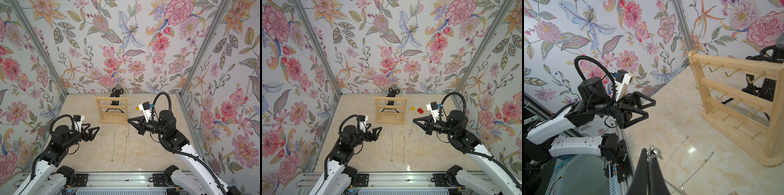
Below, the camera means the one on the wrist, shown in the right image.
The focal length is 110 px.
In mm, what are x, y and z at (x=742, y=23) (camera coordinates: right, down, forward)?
(392, -307, 498)

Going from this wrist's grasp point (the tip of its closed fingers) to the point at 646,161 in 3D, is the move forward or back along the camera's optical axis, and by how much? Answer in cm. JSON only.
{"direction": "back", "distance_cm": 1.9}

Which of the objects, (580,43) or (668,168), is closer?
(668,168)

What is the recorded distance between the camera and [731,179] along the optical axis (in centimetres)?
33.1

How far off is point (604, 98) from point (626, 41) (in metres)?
0.471

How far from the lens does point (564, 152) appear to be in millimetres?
399

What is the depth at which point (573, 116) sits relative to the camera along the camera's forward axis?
1.021ft

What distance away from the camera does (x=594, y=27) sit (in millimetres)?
561

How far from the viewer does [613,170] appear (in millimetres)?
527

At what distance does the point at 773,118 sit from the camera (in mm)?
232

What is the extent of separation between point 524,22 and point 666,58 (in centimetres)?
77.5

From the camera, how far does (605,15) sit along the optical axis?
565 millimetres

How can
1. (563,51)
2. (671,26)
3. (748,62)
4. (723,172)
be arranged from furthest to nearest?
1. (671,26)
2. (563,51)
3. (723,172)
4. (748,62)

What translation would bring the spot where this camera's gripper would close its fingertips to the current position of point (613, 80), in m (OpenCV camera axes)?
(-0.110, -0.093, 0.204)

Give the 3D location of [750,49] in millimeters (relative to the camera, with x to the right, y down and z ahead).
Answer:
(453, -212, 536)

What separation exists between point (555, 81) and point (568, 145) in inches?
15.07

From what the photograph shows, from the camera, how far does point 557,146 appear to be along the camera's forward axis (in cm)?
38.4

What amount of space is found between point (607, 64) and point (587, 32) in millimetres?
179

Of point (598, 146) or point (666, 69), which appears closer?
point (598, 146)

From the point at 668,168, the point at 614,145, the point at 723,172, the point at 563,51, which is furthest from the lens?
the point at 563,51

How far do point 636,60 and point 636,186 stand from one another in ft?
2.391

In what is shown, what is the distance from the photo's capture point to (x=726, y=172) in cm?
34.7

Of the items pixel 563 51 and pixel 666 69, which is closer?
pixel 563 51

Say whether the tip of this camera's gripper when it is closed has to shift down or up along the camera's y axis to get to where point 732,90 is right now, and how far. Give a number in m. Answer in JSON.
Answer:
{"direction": "up", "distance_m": 0.066}

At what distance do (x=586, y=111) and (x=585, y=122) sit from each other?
0.110 ft

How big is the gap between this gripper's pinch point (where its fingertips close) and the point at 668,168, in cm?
39.1

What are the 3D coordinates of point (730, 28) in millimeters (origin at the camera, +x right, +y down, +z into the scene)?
(375, -317, 548)
